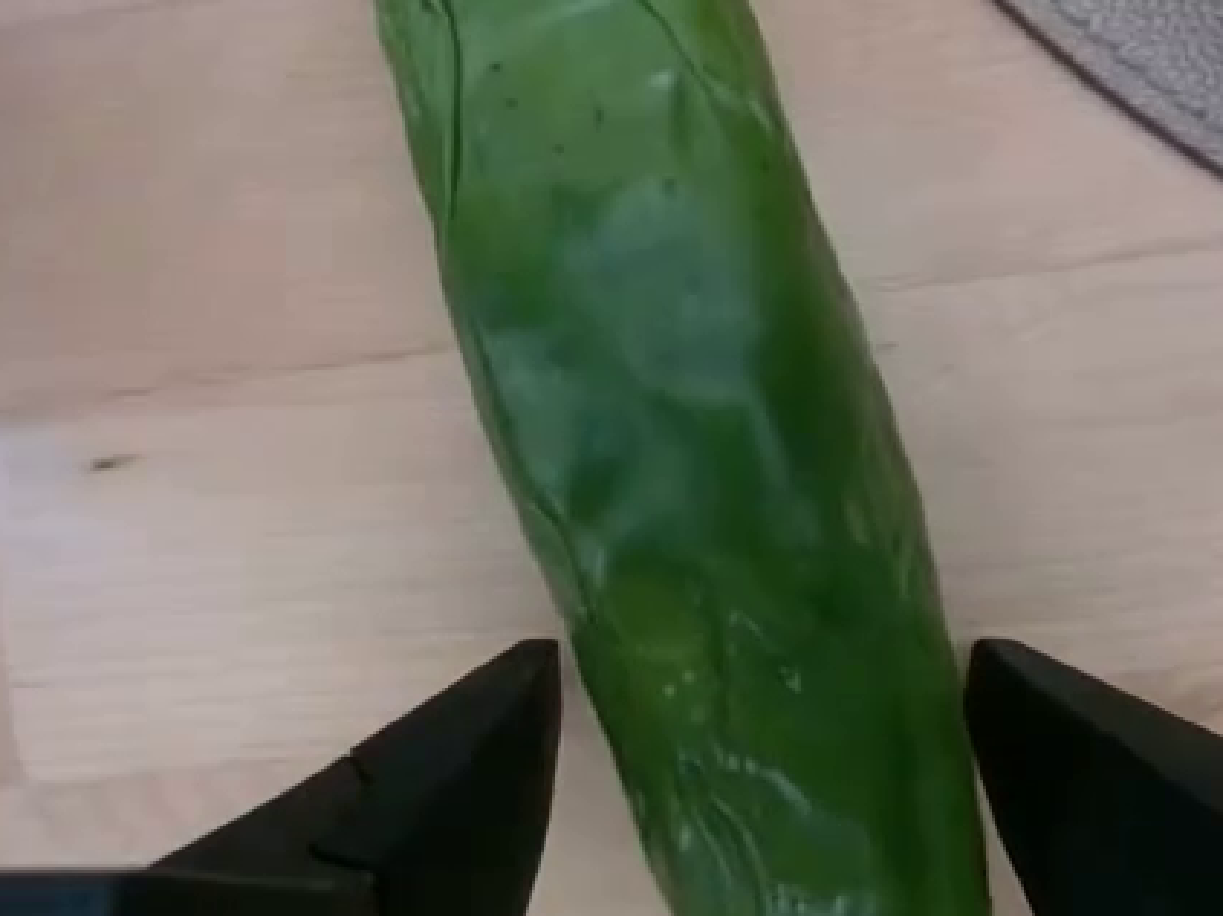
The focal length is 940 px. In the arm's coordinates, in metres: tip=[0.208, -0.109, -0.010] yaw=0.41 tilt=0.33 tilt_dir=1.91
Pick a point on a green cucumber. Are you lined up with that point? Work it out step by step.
Green cucumber: pixel (651, 307)
Going straight down, the gripper lands at: (751, 686)
Gap right in the image ~ -0.012 m
Gap up in the image ~ 0.040 m
Image right, in the arm's axes = (cos(yaw), sin(yaw)) = (cos(0.41), sin(0.41)) = (0.917, 0.399)
Image up, in the arm's axes = (-sin(yaw), cos(yaw)) = (-0.399, 0.917)
Move = gap right * image right + gap up * image up = -0.012 * (0.917, 0.399) + 0.040 * (-0.399, 0.917) = (-0.027, 0.032) m
Goal = tip + move = (0.208, -0.109) + (-0.027, 0.032) = (0.181, -0.077) m
Distance to move = sqrt((-0.027)**2 + 0.032**2) = 0.042 m
Lined up (within 0.02 m)? 0.042 >= 0.02, so no
